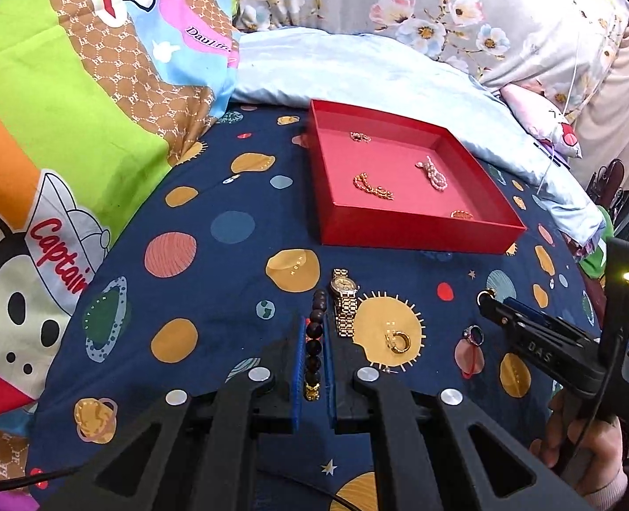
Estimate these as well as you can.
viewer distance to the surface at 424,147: 41.7 cm.
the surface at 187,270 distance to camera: 20.3 cm.
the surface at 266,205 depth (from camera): 26.2 cm.
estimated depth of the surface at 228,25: 45.2 cm.
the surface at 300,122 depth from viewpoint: 39.3 cm.
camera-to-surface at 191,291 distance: 19.2 cm.
